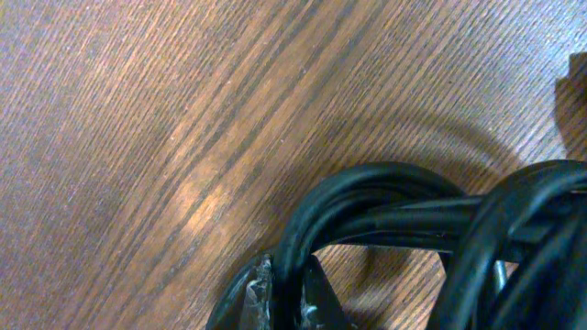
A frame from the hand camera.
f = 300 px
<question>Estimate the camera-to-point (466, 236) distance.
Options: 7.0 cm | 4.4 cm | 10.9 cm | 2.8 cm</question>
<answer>7.0 cm</answer>
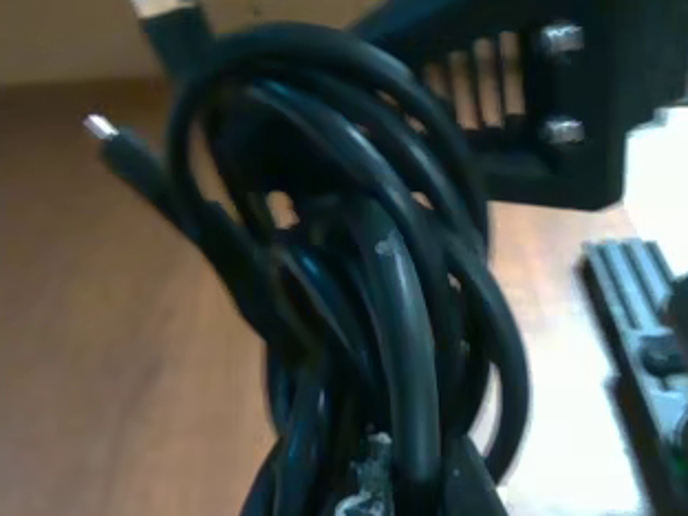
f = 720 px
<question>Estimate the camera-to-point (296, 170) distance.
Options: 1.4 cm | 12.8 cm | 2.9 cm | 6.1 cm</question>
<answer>12.8 cm</answer>
